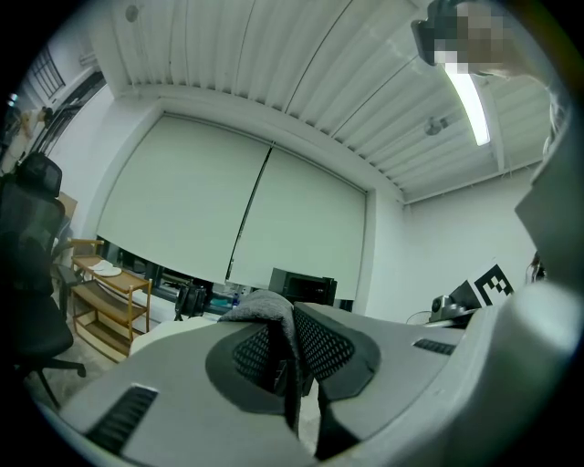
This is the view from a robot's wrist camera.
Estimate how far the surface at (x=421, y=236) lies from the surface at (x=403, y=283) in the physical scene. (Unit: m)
It comes to 0.922 m.
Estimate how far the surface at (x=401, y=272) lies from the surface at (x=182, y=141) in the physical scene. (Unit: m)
It comes to 3.812 m.
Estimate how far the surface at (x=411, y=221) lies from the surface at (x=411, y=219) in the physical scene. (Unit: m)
It comes to 0.043 m.
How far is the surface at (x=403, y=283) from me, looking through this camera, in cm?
The surface at (x=403, y=283) sits about 203.5 cm away.
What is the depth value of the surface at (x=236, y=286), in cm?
The depth is 166.9 cm.
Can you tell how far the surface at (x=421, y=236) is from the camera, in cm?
Looks like 201.1 cm.
